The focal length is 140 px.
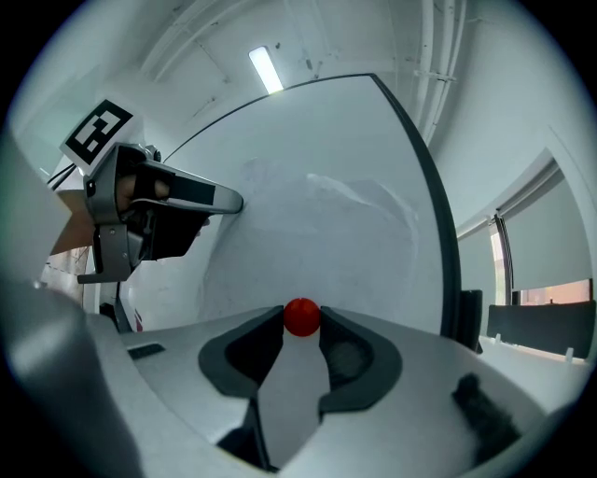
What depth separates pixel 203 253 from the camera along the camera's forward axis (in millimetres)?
196

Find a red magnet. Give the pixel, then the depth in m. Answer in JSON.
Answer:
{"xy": [300, 316], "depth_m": 0.094}

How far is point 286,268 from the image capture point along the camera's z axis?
0.479ft

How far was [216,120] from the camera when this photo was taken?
454mm

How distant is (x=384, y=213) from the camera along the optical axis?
0.129 metres

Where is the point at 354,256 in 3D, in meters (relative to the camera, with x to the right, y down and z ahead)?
(0.051, 0.017, 0.129)

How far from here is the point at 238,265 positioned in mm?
166

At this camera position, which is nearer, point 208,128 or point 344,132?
point 344,132

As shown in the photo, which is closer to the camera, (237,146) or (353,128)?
(353,128)

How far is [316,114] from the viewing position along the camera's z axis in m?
0.221

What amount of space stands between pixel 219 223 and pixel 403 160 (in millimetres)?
270

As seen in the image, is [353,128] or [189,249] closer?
[353,128]

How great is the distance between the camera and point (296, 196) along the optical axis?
6.37 inches

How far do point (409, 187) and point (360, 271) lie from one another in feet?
0.353

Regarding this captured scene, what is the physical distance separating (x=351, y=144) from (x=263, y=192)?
14.0 cm

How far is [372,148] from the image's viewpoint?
0.513ft

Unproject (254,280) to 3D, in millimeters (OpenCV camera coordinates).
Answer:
(-54, 48, 155)

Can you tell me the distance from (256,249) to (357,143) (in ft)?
0.646
